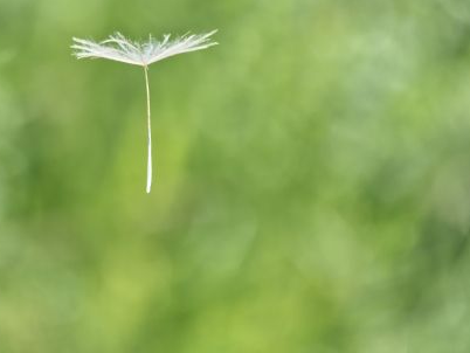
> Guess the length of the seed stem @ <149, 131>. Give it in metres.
0.012 metres
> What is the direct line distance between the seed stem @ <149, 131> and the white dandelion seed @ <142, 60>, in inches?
0.3 inches
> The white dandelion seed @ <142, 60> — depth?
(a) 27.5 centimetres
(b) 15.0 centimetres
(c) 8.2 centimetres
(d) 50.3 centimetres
b
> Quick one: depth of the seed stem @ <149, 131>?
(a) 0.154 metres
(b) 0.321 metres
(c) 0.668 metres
a
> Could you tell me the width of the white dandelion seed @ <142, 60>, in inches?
0.5 inches
